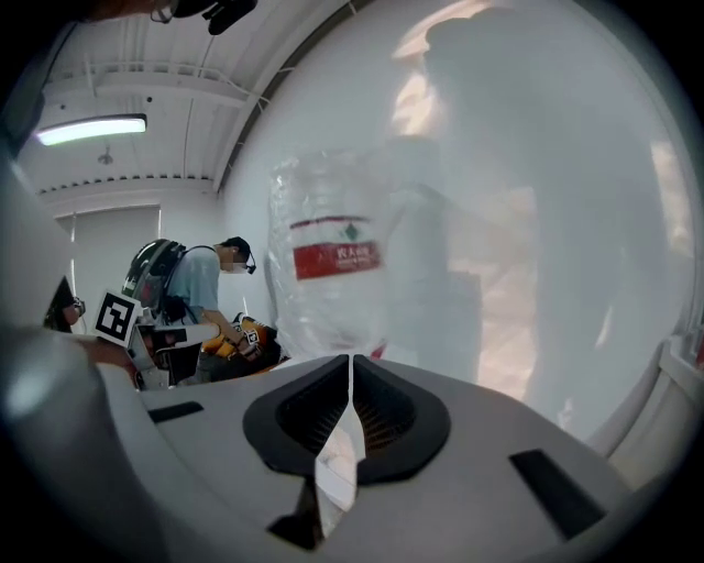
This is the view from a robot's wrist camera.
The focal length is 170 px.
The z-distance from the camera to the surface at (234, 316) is 215.0 centimetres.
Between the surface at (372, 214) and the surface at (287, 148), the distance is 90.5 centimetres.
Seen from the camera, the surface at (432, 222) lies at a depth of 39.7 centimetres.
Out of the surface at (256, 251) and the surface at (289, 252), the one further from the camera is the surface at (256, 251).
